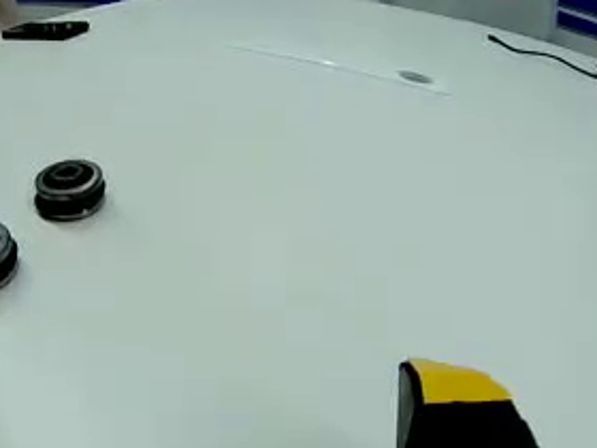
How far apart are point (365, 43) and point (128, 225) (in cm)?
50.9

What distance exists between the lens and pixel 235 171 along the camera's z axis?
296 millimetres

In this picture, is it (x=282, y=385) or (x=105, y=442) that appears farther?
(x=282, y=385)

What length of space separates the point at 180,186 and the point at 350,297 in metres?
0.13

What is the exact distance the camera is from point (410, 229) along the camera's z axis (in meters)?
0.26

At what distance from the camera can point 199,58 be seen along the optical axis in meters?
0.51

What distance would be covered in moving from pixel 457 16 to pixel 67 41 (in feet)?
2.85

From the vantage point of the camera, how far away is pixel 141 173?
0.28m

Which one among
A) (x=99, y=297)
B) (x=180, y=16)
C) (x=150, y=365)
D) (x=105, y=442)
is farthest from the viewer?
(x=180, y=16)

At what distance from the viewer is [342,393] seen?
168mm

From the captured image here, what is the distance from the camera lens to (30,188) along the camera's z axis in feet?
0.83

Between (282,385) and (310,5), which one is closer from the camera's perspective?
(282,385)

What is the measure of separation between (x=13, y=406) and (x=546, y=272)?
0.27 metres

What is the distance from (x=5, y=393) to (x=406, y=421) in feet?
0.47

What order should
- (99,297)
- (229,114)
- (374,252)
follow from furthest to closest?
(229,114) → (374,252) → (99,297)

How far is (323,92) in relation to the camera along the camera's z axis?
1.430 ft

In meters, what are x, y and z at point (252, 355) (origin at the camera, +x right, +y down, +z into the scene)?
(-0.017, 0.054, 0.179)

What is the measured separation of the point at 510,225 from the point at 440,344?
4.73 inches

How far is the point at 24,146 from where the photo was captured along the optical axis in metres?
0.30

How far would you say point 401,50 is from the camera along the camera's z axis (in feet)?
2.03

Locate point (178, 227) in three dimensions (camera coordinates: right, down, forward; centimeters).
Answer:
(-6.6, 0.2, 24.2)

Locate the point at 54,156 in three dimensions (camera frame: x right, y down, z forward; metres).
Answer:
(-0.176, -0.046, 0.290)
